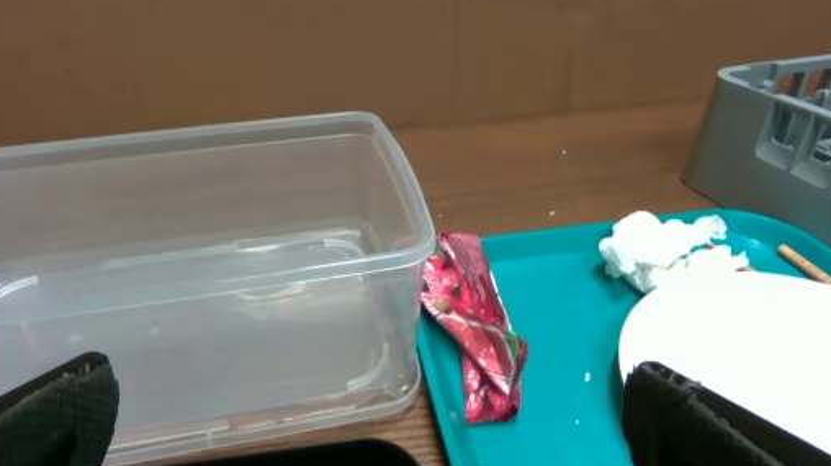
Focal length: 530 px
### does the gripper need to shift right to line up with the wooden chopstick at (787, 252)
Yes.

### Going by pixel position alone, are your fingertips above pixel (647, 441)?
Yes.

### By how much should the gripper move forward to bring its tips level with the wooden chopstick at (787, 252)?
252 millimeters.

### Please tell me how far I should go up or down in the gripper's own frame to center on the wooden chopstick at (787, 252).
132 millimeters down.

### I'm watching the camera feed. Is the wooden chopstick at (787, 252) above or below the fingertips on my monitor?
Above.

